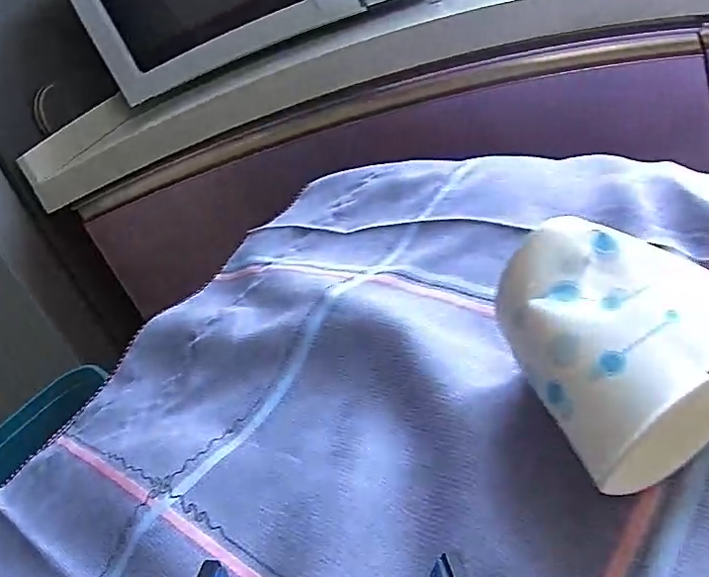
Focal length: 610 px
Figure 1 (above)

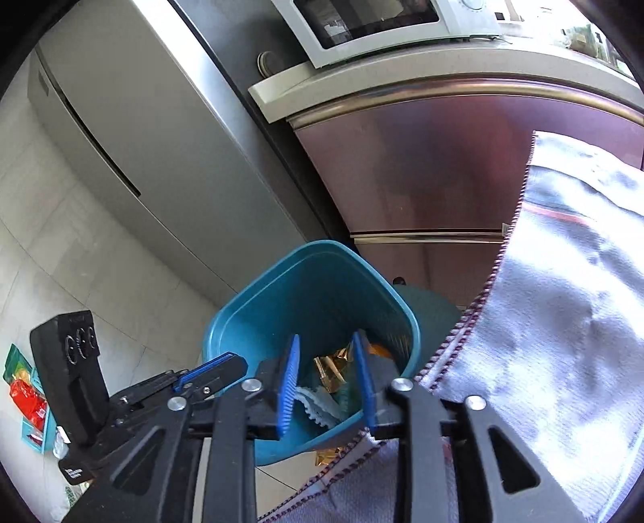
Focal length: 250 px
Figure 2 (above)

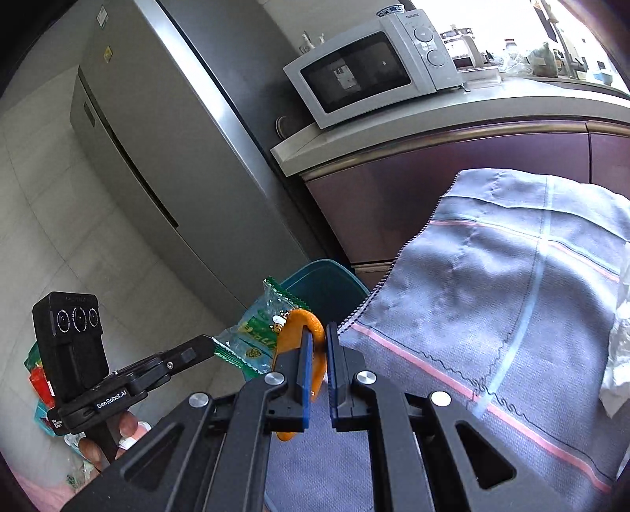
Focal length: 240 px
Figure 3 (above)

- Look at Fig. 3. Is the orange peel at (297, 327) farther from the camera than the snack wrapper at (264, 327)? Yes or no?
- No.
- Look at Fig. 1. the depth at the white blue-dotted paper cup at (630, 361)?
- I'd say 15.3 centimetres.
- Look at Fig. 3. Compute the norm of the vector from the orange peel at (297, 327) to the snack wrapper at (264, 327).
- Just about 6.4 centimetres.
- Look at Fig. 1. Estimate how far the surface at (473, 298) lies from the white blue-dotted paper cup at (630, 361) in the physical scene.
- Estimated: 11.2 centimetres.
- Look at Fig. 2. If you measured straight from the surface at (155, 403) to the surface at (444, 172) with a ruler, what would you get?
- 50.8 centimetres
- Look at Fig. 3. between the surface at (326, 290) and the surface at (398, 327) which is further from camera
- It's the surface at (326, 290).
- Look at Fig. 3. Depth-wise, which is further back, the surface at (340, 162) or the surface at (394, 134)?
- Probably the surface at (340, 162).
